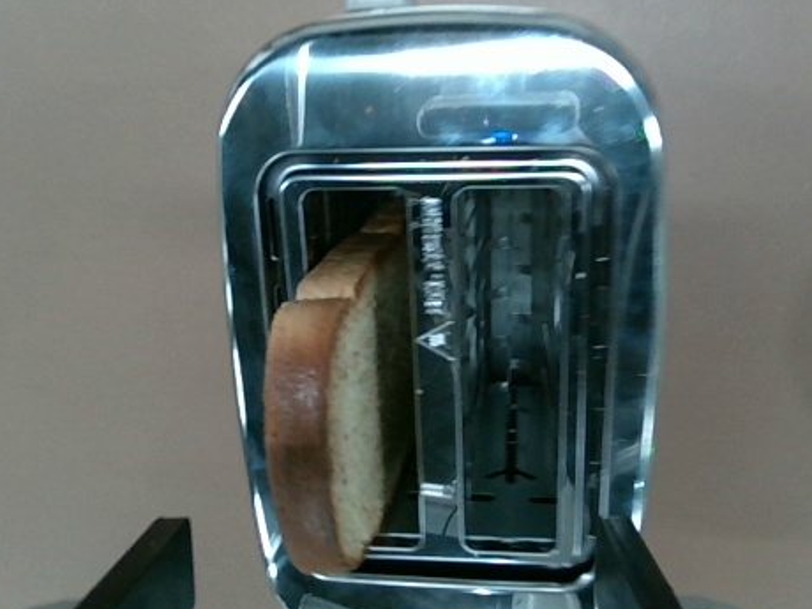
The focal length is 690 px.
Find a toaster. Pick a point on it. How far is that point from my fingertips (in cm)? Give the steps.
Where the fingertips would meet: pixel (396, 531), depth ≈ 16.4 cm
Toaster: pixel (502, 122), depth ≈ 21.3 cm
Ahead = object depth - fingertip depth = 21.3 - 16.4 = 4.9 cm
Right of the fingertips ≈ 3.0 cm
Down from the fingertips ≈ -10.9 cm
Distance = √(ahead² + right² + down²) = √(4.9² + 3.0² + (-10.9)²) = 12.3 cm
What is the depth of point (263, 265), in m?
0.24
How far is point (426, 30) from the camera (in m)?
0.21
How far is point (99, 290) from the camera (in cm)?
44.7
